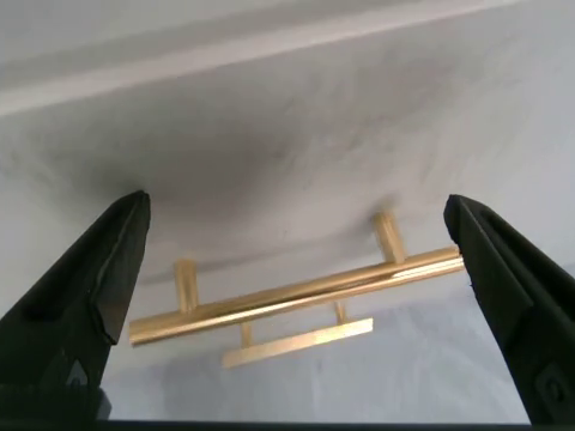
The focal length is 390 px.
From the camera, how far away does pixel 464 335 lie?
2.006ft

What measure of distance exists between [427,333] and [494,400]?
124mm

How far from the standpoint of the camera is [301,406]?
58.6 centimetres

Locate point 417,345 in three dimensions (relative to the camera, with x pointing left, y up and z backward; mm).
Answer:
(-200, -201, -611)

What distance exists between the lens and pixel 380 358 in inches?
23.91

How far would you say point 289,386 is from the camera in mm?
600

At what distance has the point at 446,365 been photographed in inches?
23.44

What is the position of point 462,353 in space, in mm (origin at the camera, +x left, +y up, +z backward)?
(-265, -210, -601)

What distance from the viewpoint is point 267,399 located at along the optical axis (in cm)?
59.4

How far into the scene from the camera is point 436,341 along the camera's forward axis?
61.1 cm

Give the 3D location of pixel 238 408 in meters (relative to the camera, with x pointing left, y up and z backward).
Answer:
(0.075, -0.295, -0.592)

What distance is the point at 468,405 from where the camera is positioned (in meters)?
0.571

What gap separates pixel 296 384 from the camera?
0.599 m
